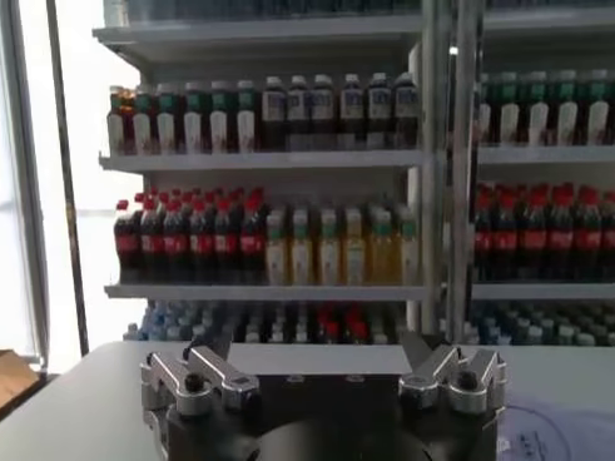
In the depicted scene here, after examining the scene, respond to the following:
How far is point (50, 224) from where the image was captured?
1832 mm

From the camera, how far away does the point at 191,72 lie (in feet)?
4.573

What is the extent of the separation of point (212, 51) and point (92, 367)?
0.986 metres

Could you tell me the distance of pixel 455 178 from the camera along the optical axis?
969 mm

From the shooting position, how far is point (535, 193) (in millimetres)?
1193

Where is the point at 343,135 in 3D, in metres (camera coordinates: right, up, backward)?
(0.096, 0.252, -1.106)

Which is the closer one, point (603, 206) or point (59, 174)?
point (603, 206)

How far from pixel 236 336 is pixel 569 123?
1.075 metres

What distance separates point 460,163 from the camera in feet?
3.172

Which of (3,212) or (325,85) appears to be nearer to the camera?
(325,85)

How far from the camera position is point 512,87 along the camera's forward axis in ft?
3.590

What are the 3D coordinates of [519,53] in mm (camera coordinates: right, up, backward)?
(652, 546, -1283)

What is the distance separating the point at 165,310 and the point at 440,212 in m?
0.925

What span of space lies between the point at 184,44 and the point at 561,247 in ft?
3.810

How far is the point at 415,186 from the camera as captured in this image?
55.26 inches

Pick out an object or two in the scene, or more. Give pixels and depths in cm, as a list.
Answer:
- shirt [593,432]: 41.7 cm

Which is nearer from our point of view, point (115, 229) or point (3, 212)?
point (115, 229)

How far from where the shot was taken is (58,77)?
0.972m
